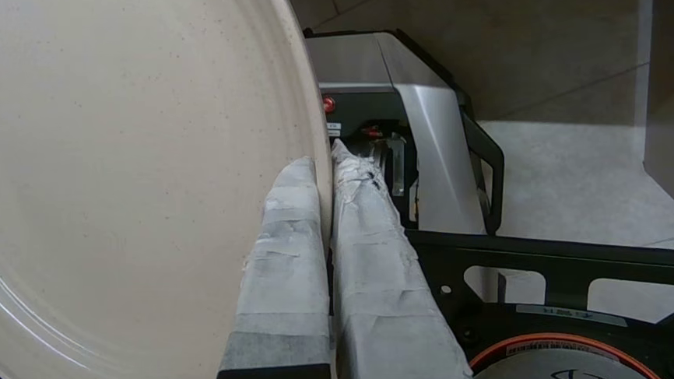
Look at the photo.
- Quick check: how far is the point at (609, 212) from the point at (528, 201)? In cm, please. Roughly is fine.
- approximately 15 cm
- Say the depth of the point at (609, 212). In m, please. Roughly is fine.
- approximately 1.07 m
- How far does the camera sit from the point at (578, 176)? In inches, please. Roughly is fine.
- approximately 42 in
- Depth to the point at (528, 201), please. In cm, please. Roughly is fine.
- approximately 112 cm
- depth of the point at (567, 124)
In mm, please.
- approximately 1048 mm
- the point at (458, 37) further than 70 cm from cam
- yes
